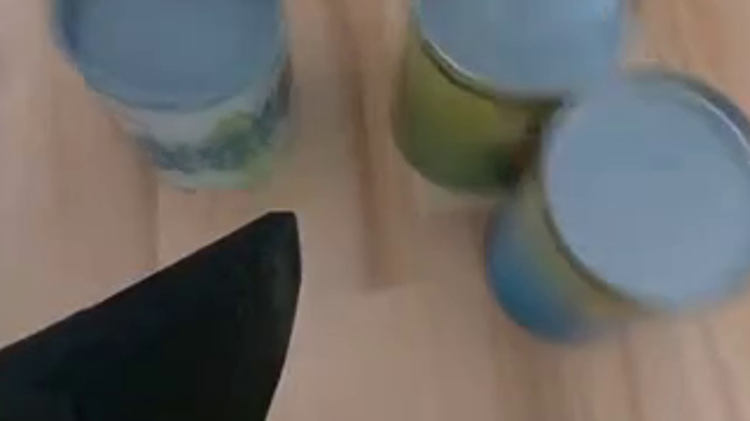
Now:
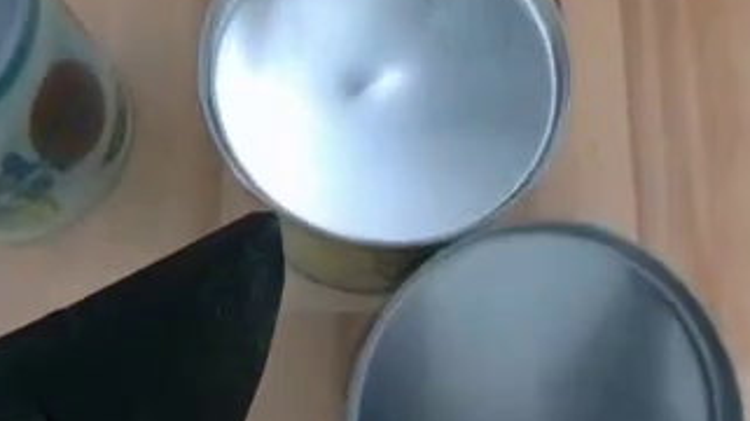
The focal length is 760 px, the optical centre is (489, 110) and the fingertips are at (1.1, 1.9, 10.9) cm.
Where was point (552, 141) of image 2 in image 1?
[623, 32]
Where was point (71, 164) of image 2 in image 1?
[281, 118]
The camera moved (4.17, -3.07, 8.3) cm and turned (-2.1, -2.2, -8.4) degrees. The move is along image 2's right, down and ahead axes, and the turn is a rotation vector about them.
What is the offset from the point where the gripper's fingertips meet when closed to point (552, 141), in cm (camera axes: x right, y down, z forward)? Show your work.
Same point in image 1: (623, 32)
Lens distortion: small
Corrected for the turn = (623, 32) rotated by (2.1, 2.2, 8.4) degrees = (666, 26)
Shift in y = 26 - 141 = -115 px
Pixels from centre = 26 - 110 = -84 px
Depth = (focal length × move down - pixels from centre × move ahead) / shift = (760 × (-3.07) - (-84) × 8.3) / (-115) = (-2333.2 - (-697.2)) / (-115) = -1636 / (-115) = 14.2 cm
Right of the camera = (x - centre x) × depth / focal length = (552 - 489) × 14.2 / 760 = 1.2 cm
Down from the camera = (y - centre y) × depth / focal length = (141 - 110) × 14.2 / 760 = 0.6 cm
Offset = (right, down, depth) - fingertips = (1.2, 0.6, 14.2) - (1.1, 1.9, 10.9) = (0.1, -1.3, 3.3) cm
Would the fingertips close on that exact spot? no
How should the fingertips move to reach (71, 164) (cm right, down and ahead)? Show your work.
Same point in image 1: (281, 118)
Lens distortion: small
Corrected for the turn = (281, 118) rotated by (2.1, 2.2, 8.4) degrees = (315, 62)
Shift in x = 315 - 71 = 244 px
Pixels from centre = 315 - 489 = -174 px
Depth = (focal length × move right - pixels from centre × move ahead) / shift = (760 × 4.17 - (-174) × 8.3) / 244 = (3169.2 - (-1444.2)) / 244 = 4613.4 / 244 = 18.9 cm
Right of the camera = (x - centre x) × depth / focal length = (71 - 489) × 18.9 / 760 = -10.4 cm
Down from the camera = (y - centre y) × depth / focal length = (164 - 110) × 18.9 / 760 = 1.3 cm
Offset = (right, down, depth) - fingertips = (-10.4, 1.3, 18.9) - (1.1, 1.9, 10.9) = (-11.5, -0.6, 8.0) cm
Would the fingertips close on that exact spot? no
